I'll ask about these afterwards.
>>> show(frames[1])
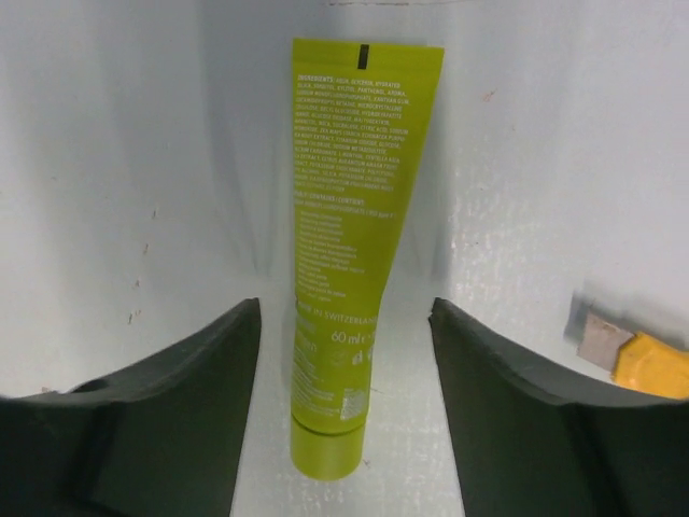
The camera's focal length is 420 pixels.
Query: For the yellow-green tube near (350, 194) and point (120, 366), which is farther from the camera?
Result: Point (120, 366).
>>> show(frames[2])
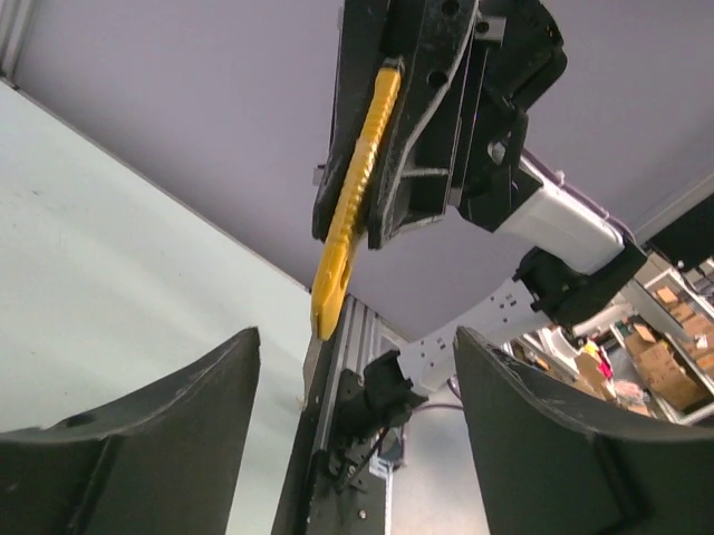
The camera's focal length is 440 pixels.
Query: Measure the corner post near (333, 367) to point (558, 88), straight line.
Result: About 58.3 cm.
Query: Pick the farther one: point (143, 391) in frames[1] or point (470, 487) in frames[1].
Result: Point (470, 487) in frames[1].
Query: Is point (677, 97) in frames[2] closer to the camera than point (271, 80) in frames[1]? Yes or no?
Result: No.
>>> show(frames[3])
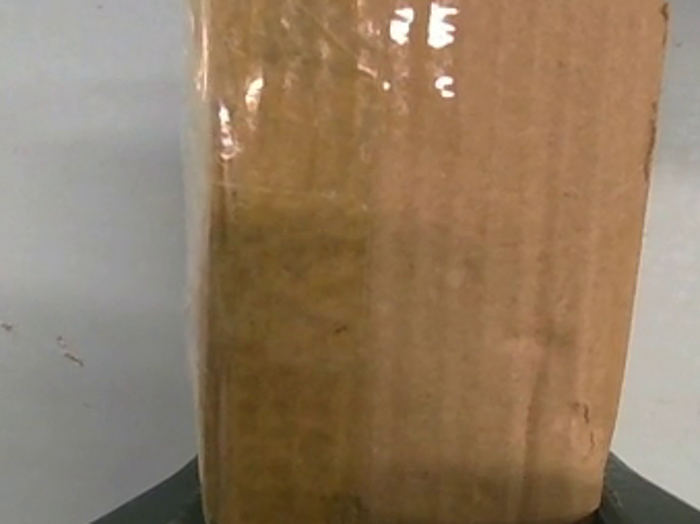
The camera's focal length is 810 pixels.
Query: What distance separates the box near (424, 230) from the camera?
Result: About 8.8 cm.
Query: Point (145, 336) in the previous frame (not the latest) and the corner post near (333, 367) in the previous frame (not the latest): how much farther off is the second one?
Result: About 19.9 cm.
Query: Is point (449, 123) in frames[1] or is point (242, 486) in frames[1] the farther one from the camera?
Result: Point (242, 486) in frames[1].
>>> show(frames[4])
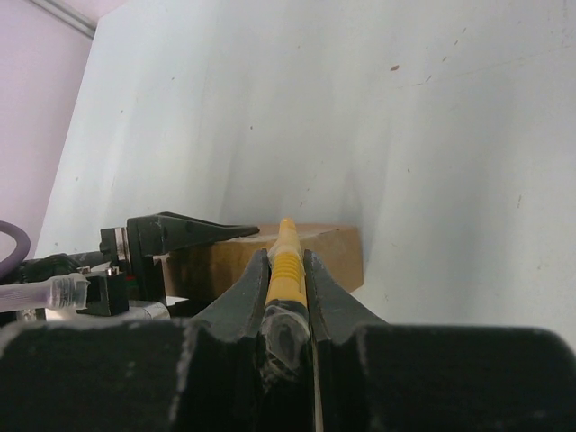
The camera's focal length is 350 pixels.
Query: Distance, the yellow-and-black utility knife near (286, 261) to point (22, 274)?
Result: About 16.8 cm.
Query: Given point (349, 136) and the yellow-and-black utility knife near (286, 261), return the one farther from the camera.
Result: Point (349, 136).
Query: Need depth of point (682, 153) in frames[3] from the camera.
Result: About 18.0 cm.
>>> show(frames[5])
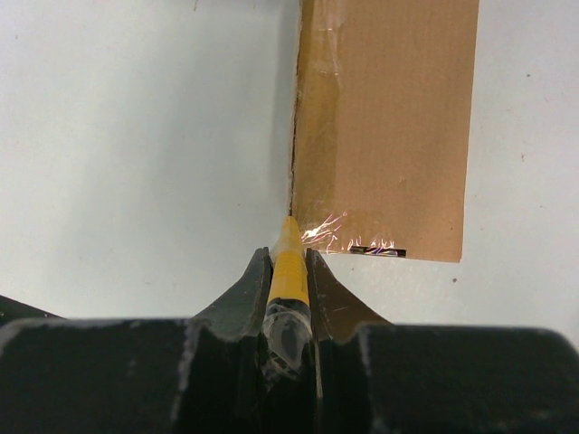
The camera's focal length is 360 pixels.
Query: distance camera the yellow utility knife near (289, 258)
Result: About 12.2 cm.
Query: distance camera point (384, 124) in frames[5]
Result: About 19.7 cm.
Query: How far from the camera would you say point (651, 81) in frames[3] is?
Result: About 8.8 cm.
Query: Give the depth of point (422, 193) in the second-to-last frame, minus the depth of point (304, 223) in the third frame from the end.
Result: 19.1 cm.
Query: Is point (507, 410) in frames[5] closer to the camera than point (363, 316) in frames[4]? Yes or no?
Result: Yes.
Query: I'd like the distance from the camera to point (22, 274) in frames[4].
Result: About 19.6 cm.
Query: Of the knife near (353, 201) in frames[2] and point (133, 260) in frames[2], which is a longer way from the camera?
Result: Point (133, 260) in frames[2].
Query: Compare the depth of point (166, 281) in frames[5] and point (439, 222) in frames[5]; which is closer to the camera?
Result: Point (439, 222) in frames[5].
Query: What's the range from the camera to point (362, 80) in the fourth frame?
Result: About 33.6 cm.
